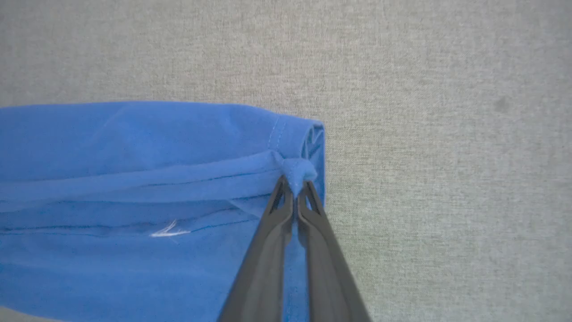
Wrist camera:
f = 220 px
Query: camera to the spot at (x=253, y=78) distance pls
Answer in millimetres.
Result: About 141 millimetres
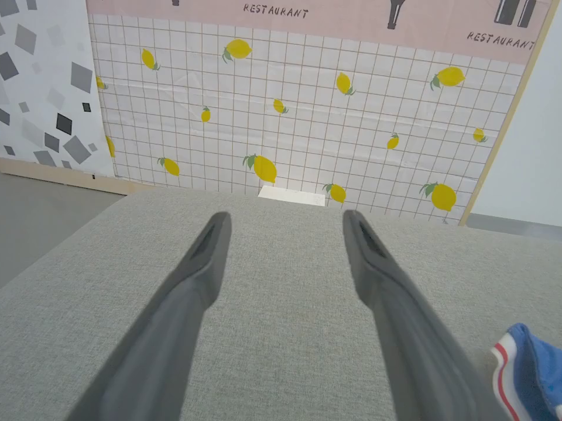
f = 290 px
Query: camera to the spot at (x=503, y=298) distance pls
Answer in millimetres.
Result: About 299 millimetres
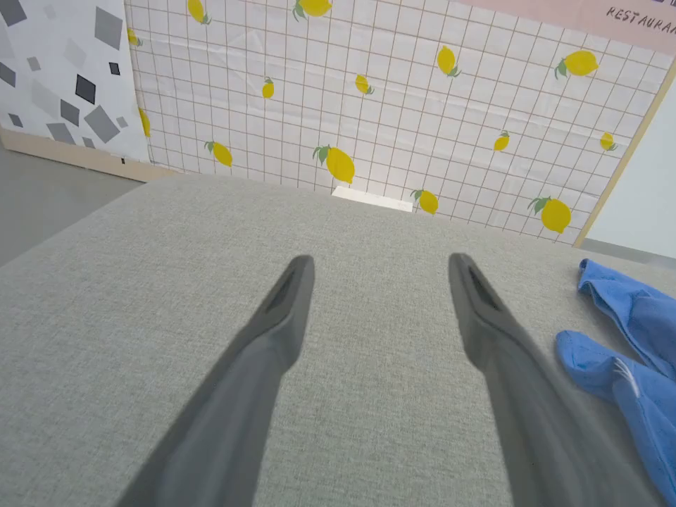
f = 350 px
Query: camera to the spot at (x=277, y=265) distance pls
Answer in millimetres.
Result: About 296 millimetres
